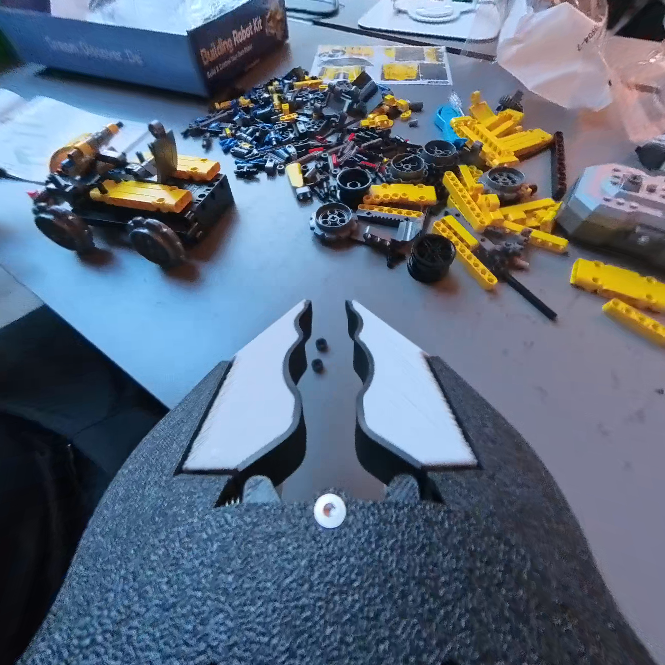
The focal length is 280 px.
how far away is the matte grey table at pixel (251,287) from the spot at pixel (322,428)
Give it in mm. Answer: 116
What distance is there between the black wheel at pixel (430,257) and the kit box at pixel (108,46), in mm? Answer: 471
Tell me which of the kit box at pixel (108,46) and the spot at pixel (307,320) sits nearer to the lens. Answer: spot at pixel (307,320)
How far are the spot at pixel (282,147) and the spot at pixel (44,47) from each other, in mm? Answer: 387
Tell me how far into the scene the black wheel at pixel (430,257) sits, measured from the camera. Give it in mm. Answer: 197
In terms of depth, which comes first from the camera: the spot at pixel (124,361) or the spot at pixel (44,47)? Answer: spot at pixel (124,361)
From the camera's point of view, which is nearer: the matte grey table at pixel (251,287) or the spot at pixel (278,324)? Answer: spot at pixel (278,324)
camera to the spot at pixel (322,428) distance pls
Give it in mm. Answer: 160
